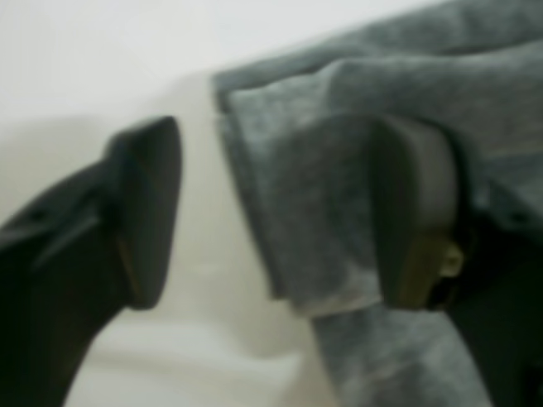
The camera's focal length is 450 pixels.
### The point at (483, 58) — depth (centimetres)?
10.3 cm

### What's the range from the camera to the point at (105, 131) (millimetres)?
168 mm

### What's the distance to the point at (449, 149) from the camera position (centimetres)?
8.3 cm

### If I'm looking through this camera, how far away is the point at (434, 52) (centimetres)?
10.8 cm

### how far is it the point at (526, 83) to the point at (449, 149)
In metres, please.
0.036 m

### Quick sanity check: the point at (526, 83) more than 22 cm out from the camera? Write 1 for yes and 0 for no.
0

